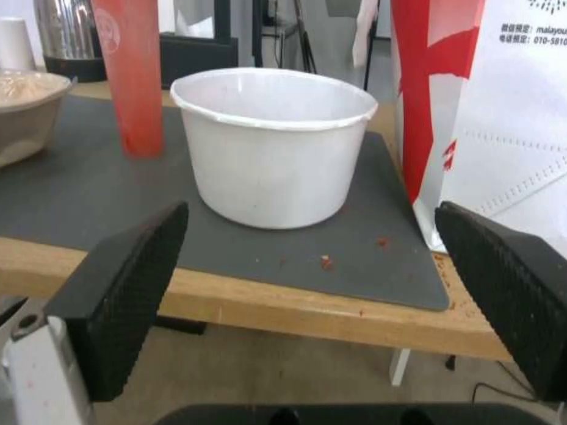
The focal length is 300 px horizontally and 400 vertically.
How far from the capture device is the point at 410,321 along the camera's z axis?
23.5 centimetres

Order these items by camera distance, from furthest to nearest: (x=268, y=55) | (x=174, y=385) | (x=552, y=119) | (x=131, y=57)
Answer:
(x=268, y=55) → (x=174, y=385) → (x=131, y=57) → (x=552, y=119)

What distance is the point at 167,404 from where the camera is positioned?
1.033m

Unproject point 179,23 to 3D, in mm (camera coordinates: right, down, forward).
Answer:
(-294, -401, 832)

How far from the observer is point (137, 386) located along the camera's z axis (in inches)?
41.99

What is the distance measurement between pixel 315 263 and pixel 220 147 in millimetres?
121

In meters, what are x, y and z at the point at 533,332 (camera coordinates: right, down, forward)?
(0.066, 0.024, 0.077)

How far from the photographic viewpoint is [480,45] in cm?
24.9

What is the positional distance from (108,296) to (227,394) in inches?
44.29

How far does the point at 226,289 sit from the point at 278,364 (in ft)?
3.349

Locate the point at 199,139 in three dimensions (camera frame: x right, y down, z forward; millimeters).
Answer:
(-81, -53, 285)

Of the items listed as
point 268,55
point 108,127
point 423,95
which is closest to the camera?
point 423,95

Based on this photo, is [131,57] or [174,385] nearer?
[131,57]

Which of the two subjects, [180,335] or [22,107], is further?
[180,335]

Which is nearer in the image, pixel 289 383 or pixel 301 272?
pixel 301 272

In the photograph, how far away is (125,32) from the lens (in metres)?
0.362

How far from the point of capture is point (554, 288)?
0.235 feet

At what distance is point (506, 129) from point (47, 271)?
410mm

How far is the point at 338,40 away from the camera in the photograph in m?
2.914

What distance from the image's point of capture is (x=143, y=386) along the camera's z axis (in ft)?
3.515

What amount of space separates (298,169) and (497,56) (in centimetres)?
18.4

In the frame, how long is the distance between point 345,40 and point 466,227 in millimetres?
3123

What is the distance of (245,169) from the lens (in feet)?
0.903
